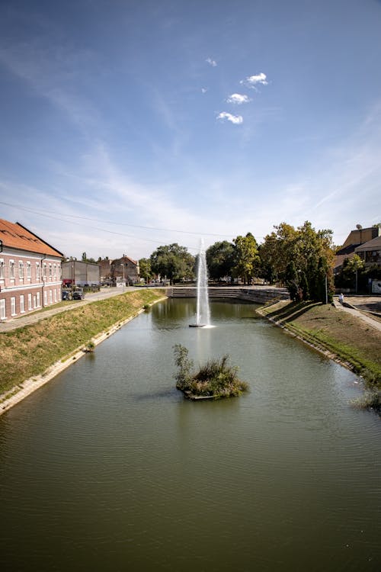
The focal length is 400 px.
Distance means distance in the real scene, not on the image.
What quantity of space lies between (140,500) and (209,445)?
3.94 meters

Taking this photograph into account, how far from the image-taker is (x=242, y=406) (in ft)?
59.2

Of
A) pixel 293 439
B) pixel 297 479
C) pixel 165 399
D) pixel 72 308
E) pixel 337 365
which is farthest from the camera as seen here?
pixel 72 308

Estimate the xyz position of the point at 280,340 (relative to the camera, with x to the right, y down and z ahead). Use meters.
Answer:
(7.88, 4.80, 34.81)

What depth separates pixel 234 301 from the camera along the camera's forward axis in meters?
78.4

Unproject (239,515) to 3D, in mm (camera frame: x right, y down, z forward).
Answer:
(1260, 5871, 10141)

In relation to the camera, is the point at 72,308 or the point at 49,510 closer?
the point at 49,510

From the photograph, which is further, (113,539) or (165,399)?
(165,399)

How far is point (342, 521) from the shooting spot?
32.4 ft

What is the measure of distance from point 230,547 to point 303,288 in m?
44.3

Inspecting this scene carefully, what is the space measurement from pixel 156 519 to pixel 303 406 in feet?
33.0

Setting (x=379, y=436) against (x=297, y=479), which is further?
(x=379, y=436)

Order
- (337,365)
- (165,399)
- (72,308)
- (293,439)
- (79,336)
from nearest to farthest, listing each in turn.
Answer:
(293,439), (165,399), (337,365), (79,336), (72,308)

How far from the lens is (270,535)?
369 inches

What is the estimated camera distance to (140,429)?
1552cm

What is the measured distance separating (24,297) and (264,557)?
3456 cm

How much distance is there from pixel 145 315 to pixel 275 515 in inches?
1911

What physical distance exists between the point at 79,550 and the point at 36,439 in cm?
668

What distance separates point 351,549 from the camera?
8.90 metres

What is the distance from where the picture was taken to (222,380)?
19.6 m

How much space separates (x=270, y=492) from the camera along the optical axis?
11.1 metres

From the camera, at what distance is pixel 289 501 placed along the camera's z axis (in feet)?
35.1

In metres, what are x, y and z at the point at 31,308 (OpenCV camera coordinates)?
(-16.15, 2.29, 40.22)
